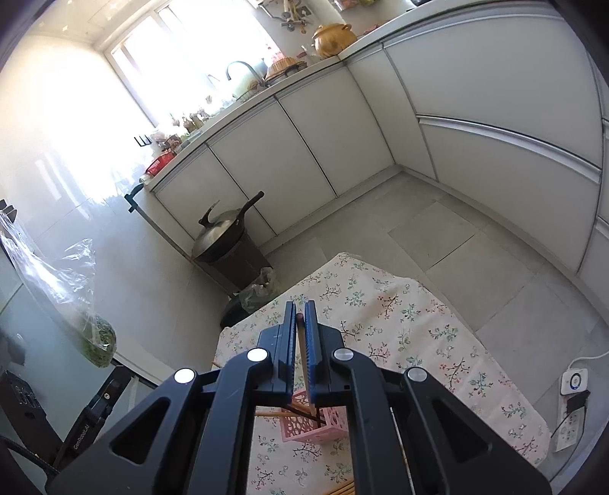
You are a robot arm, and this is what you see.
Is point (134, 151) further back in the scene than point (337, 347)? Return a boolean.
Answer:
True
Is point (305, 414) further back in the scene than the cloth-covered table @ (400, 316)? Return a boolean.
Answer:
False
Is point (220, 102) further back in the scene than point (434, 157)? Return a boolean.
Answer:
True
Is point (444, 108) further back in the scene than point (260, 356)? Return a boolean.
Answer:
True
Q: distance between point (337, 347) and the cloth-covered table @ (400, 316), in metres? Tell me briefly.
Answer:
distance from point (337, 347) to the cloth-covered table @ (400, 316) is roughly 0.384 m
